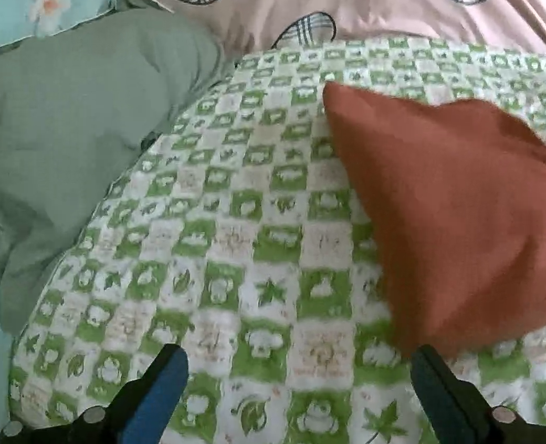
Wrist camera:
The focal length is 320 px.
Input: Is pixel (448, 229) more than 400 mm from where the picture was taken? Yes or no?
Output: no
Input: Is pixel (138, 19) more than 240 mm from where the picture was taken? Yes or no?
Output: yes
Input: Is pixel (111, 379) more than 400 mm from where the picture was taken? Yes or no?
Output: no
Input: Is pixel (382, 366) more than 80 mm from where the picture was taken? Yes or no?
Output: yes
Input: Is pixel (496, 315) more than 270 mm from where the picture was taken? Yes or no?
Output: no
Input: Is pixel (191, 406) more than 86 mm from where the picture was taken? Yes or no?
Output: yes
